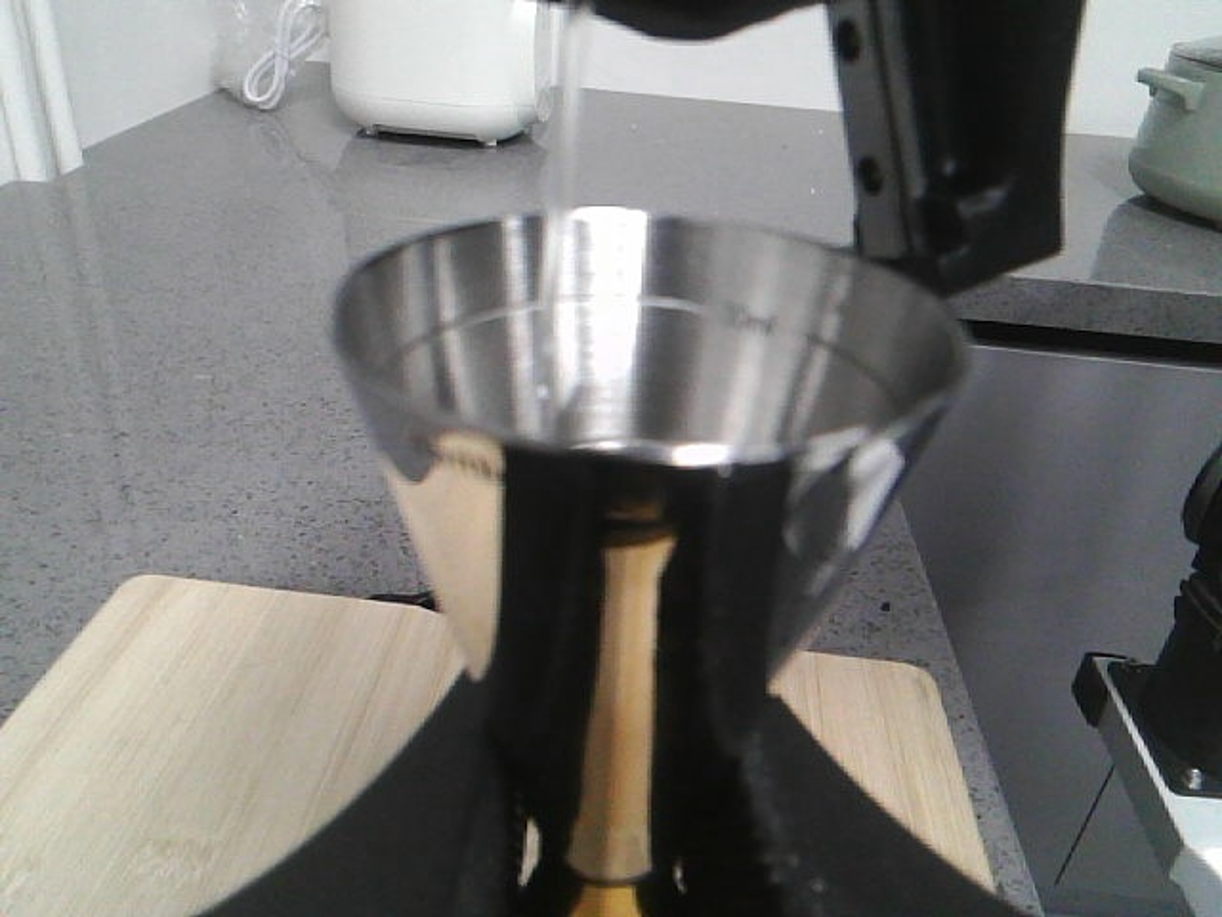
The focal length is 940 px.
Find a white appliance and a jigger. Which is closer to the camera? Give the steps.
White appliance: pixel (440, 67), depth ≈ 89.0 cm
Jigger: pixel (646, 425), depth ≈ 10.6 cm
Compare the depths: 10.6 < 89.0
Answer: jigger
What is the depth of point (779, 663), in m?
0.071
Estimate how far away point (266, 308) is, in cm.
57.6
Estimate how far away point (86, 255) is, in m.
0.623
